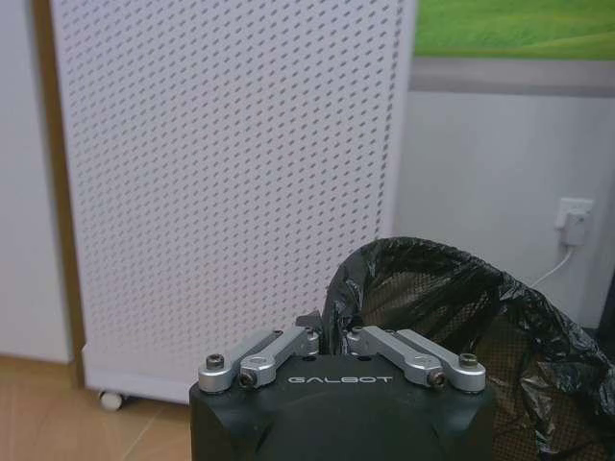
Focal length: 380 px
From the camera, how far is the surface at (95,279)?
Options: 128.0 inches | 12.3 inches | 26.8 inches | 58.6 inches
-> 26.8 inches
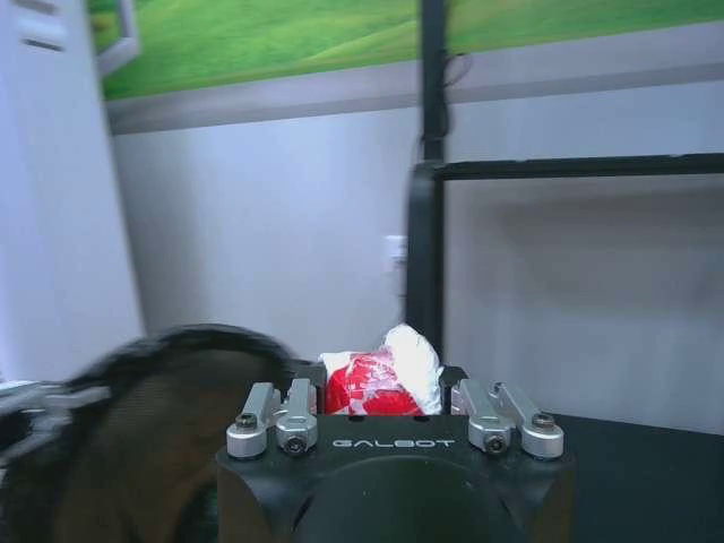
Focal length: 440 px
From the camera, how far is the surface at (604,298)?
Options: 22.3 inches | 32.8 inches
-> 32.8 inches
